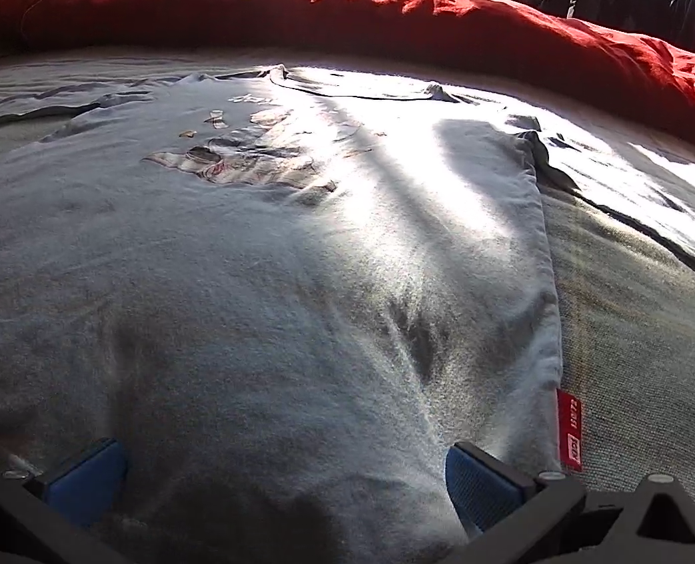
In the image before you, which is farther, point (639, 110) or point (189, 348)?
point (639, 110)

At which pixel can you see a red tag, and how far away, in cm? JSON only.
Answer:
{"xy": [570, 427], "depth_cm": 15.6}

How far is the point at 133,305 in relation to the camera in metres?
0.179

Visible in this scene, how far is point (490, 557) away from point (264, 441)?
0.092 m

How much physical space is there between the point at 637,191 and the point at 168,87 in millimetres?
457

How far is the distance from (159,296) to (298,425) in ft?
0.260

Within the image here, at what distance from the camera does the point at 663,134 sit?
0.699 meters

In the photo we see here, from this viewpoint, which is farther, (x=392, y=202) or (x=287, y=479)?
(x=392, y=202)

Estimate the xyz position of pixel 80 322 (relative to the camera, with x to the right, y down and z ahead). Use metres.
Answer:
(-0.101, 0.014, 0.170)

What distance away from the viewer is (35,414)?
0.140 metres

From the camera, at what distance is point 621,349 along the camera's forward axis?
19.4cm

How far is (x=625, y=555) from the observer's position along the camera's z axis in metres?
0.056

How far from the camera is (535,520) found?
72 mm

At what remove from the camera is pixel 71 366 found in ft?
0.508

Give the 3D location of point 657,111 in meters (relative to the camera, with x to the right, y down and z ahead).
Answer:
(0.544, -0.306, 0.706)

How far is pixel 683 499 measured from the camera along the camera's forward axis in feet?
0.231

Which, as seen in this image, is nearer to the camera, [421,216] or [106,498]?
[106,498]

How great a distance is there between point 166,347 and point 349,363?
0.064 metres
